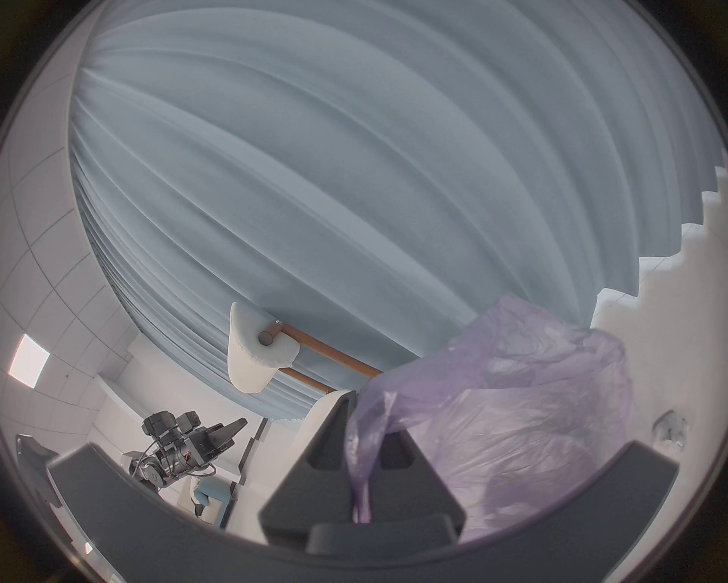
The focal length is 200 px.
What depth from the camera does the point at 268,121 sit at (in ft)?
0.777

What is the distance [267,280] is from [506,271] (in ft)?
1.998

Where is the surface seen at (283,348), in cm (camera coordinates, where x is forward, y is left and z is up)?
(36.3, 15.8, -11.0)

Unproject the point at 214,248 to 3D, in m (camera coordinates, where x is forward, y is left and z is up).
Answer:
(0.471, 0.423, 0.125)

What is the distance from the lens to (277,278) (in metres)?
0.531

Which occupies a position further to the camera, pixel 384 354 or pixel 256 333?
pixel 384 354

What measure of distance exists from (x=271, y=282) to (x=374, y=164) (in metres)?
0.417

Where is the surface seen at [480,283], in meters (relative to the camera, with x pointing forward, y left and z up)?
(0.364, -0.236, 0.018)

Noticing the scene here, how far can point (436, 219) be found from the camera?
0.319 metres

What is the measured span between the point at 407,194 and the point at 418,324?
0.303m

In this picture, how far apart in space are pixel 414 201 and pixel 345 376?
2.212 ft

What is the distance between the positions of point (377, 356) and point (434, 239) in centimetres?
41.4

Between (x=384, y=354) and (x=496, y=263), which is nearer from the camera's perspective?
(x=496, y=263)

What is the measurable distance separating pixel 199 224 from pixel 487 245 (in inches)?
28.63

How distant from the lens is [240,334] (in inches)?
12.61

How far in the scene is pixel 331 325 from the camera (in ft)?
1.886

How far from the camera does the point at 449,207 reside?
31.9 centimetres

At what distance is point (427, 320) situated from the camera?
0.474m

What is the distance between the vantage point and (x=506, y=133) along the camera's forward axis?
16.5 centimetres

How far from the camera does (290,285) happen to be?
54.2cm
